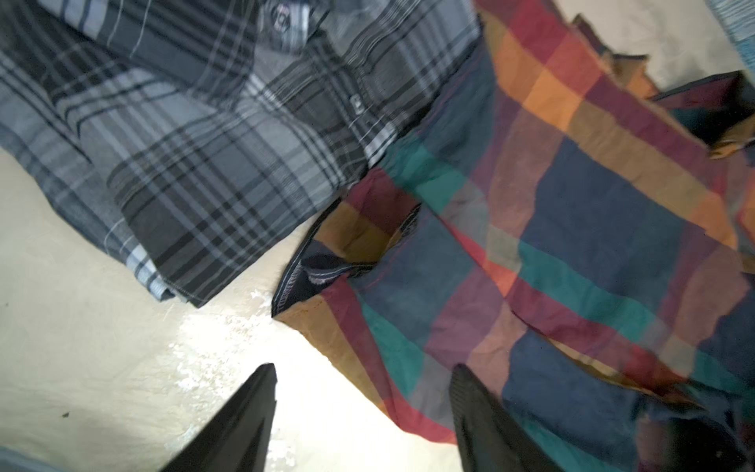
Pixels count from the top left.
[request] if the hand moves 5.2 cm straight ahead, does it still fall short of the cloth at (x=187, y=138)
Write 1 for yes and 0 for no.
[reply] 1
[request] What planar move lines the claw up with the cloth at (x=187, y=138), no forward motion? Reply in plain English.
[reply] 9.2 cm to the left and 6.4 cm up to line up with the cloth at (x=187, y=138).
